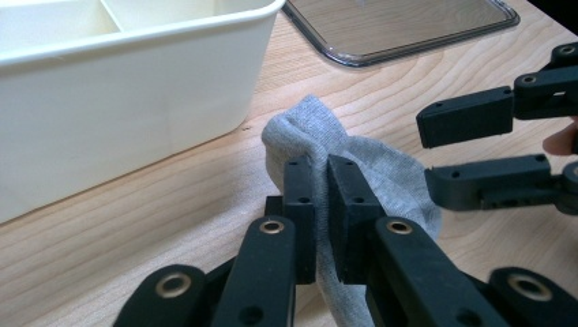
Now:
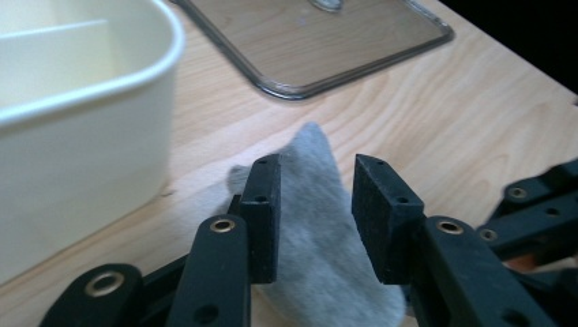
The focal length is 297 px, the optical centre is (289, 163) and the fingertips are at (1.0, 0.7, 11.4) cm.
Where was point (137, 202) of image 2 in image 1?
[224, 128]
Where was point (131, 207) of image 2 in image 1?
[220, 132]
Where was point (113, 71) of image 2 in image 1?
[214, 12]
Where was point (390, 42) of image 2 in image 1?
[449, 24]
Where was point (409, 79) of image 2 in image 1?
[465, 59]
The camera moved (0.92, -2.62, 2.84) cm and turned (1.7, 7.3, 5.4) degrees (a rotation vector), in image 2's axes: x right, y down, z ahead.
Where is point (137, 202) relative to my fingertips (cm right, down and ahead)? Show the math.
In image 1: (224, 128)
Lens distortion: small
Without the rotation = (224, 128) rotated by (-1.7, -7.3, -5.4) degrees = (181, 144)
Shift in y = 144 − 202 = -58 px
Pixels from centre = 144 − 163 = -19 px
Depth = (focal length × move down − pixels from centre × move ahead) / shift = (297 × (-2.62) − (-19) × 2.84) / (-58) = (-778.14 − (-53.96)) / (-58) = -724.18 / (-58) = 12.5 cm
Right of the camera = (x − centre x) × depth / focal length = (137 − 289) × 12.5 / 297 = -6.4 cm
Down from the camera = (y − centre y) × depth / focal length = (202 − 163) × 12.5 / 297 = 1.6 cm
Offset = (right, down, depth) − fingertips = (-6.4, 1.6, 12.5) − (1.0, 0.7, 11.4) = (-7.4, 0.9, 1.1) cm
Would closing now pinch that exact spot? no
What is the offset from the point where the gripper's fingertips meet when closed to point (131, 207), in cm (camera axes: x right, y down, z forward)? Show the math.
In image 1: (220, 132)
Lens distortion: small
Without the rotation = (220, 132) rotated by (-1.7, -7.3, -5.4) degrees = (177, 149)
Shift in y = 149 − 207 = -58 px
Pixels from centre = 149 − 163 = -14 px
Depth = (focal length × move down − pixels from centre × move ahead) / shift = (297 × (-2.62) − (-14) × 2.84) / (-58) = (-778.14 − (-39.76)) / (-58) = -738.38 / (-58) = 12.7 cm
Right of the camera = (x − centre x) × depth / focal length = (131 − 289) × 12.7 / 297 = -6.8 cm
Down from the camera = (y − centre y) × depth / focal length = (207 − 163) × 12.7 / 297 = 1.9 cm
Offset = (right, down, depth) − fingertips = (-6.8, 1.9, 12.7) − (1.0, 0.7, 11.4) = (-7.8, 1.2, 1.3) cm
Would closing now pinch that exact spot? no
